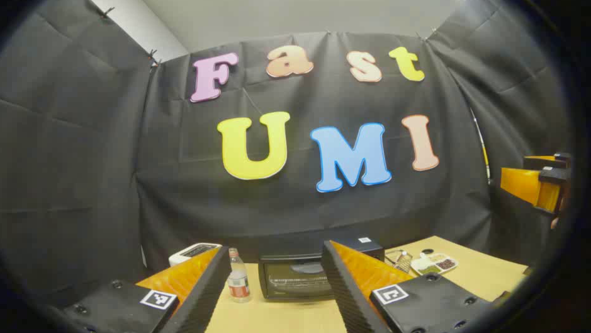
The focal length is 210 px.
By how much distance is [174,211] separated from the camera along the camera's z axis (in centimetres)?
84.7

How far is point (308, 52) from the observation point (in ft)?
3.303

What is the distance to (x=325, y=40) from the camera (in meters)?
1.010

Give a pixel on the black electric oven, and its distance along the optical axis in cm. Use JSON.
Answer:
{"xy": [300, 278], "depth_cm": 51.2}

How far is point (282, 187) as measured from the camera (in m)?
0.883

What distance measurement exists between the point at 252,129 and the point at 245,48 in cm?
65.0

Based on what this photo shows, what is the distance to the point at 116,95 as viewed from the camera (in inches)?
27.22

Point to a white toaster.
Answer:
(193, 252)

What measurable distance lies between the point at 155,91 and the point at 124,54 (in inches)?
16.49

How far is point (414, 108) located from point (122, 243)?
1.703 m

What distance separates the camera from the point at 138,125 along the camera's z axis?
0.847 meters

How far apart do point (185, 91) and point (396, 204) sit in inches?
52.69

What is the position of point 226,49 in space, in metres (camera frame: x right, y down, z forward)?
(-0.418, -0.858, 1.038)

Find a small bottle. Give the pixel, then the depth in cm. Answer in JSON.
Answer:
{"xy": [238, 282], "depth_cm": 49.4}

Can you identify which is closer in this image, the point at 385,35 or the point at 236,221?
the point at 236,221

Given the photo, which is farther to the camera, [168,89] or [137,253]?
[168,89]

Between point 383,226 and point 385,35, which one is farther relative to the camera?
point 385,35

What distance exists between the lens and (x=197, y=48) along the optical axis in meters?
1.984

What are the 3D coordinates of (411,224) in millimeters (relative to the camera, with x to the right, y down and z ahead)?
(602, 337, 864)

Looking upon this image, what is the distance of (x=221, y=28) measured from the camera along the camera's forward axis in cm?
172.5
